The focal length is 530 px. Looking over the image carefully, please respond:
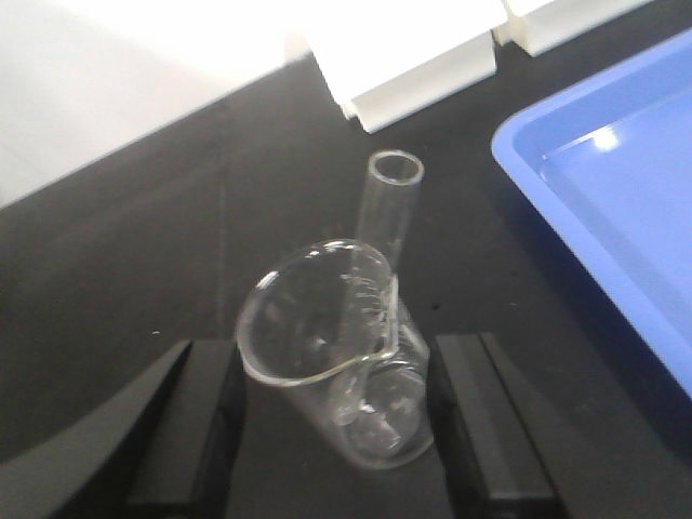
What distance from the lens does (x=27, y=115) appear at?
27.84 inches

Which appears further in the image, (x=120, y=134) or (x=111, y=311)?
(x=120, y=134)

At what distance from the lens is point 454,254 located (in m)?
0.35

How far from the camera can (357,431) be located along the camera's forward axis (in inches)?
11.22

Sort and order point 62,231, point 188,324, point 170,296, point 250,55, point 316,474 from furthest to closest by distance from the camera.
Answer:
point 250,55, point 62,231, point 170,296, point 188,324, point 316,474

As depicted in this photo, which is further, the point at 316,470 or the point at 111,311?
the point at 111,311

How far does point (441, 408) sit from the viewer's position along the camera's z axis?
0.10 meters

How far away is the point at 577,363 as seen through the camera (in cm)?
26.6

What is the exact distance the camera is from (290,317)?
25.7 centimetres

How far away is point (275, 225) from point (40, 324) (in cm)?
25.6

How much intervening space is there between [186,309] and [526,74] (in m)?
0.35

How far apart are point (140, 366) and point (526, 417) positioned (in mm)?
379

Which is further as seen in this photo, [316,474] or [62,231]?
[62,231]

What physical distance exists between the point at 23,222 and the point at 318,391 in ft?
2.16

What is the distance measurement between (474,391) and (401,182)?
0.10 meters

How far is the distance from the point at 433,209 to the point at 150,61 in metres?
0.47

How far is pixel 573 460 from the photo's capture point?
3.00 inches

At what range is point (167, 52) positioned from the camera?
2.240ft

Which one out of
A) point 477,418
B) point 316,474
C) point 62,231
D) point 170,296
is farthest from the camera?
point 62,231

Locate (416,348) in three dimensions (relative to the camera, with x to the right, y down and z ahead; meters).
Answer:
(0.044, 0.059, 0.281)

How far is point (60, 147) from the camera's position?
0.74m

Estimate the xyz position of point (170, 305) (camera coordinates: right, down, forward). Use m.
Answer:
(-0.137, 0.058, 0.449)

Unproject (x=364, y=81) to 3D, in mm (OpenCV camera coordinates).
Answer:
(27, -129, 443)
